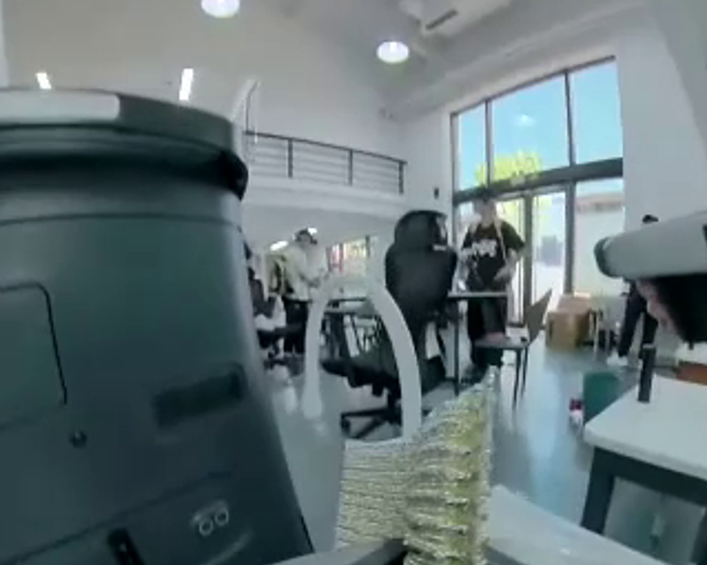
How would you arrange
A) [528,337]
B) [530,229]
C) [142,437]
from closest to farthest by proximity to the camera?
1. [142,437]
2. [528,337]
3. [530,229]

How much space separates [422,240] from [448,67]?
5.30 meters

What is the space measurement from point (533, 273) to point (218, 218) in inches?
210.85

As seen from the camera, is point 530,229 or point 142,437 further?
point 530,229

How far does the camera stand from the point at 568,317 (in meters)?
3.45

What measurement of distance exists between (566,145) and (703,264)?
5.54 meters

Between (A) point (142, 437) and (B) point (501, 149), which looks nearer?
(A) point (142, 437)

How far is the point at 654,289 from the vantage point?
153mm

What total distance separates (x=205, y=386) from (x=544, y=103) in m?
6.02

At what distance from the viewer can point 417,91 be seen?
19.138 ft

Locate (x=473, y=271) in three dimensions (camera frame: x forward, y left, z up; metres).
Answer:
(2.640, -0.959, 0.118)

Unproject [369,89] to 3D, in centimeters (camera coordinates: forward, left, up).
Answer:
(614.2, -16.0, 356.9)

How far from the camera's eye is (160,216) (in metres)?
0.36

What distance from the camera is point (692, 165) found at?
265.9 centimetres

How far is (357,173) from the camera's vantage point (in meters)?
6.21

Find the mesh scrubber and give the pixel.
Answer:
[442, 561]

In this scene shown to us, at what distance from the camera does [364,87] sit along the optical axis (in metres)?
6.09

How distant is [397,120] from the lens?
6.58 metres
